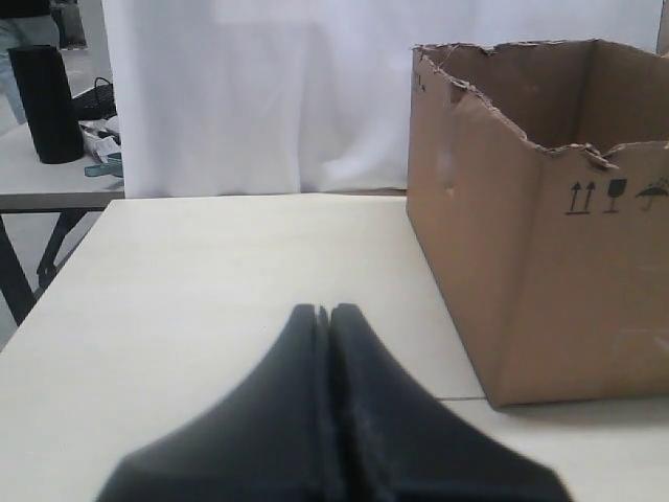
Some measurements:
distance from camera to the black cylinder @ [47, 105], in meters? 0.909 meters
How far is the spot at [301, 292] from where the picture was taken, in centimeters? 52.3 centimeters
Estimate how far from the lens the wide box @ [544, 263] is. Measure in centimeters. 32.6 centimeters
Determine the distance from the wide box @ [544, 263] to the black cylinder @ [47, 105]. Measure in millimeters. 892 millimeters
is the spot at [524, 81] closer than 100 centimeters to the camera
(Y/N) Y
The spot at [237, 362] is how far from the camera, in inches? 17.1 inches
